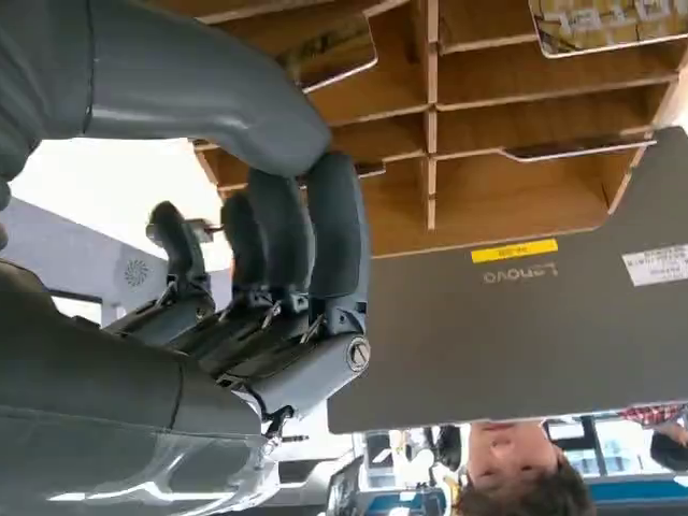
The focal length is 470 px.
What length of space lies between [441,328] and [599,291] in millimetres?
134

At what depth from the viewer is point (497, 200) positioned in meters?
0.265

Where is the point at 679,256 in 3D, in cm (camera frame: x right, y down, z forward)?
(28.1, -0.1, 39.7)

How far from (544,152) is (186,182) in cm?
35.0

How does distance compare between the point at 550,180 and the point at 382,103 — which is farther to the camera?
the point at 550,180

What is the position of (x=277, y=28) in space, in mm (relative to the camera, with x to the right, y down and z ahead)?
(-24, -81, 164)

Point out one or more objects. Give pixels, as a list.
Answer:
- box (515, 160)

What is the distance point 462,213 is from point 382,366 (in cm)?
18.9

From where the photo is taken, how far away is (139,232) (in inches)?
22.34

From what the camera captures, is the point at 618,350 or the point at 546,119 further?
the point at 618,350

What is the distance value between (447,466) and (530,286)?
1892 mm

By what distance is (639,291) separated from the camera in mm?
389

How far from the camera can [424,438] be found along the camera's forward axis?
2024 mm

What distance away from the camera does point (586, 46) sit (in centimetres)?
14.8

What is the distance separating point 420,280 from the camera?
1.439 feet

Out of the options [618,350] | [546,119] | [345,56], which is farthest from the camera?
[618,350]

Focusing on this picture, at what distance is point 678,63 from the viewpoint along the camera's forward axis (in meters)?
0.192

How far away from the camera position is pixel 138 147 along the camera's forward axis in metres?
0.380
